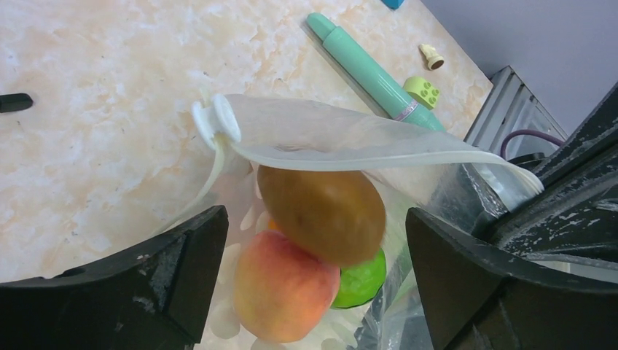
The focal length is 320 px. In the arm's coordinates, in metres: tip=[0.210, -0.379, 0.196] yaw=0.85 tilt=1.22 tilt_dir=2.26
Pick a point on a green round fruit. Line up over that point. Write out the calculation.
Green round fruit: at (364, 277)
Where the gripper would land: (287, 227)
Gap right in the image ~ 0.092 m
Gap up in the image ~ -0.027 m
Image right, in the arm's axes = (cos(yaw), sin(yaw)) = (cos(0.85), sin(0.85)) = (0.660, 0.751)
Image up, in the arm's axes = (-sin(yaw), cos(yaw)) = (-0.751, 0.660)
Move = gap right * image right + gap up * image up = 0.092 * (0.660, 0.751) + (-0.027) * (-0.751, 0.660) = (0.081, 0.051) m
New position = tip + move = (0.210, -0.379) + (0.081, 0.051) = (0.291, -0.328) m
Length of the move = sqrt(0.081**2 + 0.051**2) = 0.096 m
Lined up to begin with (within 0.02 m)? 0.096 >= 0.02, so no
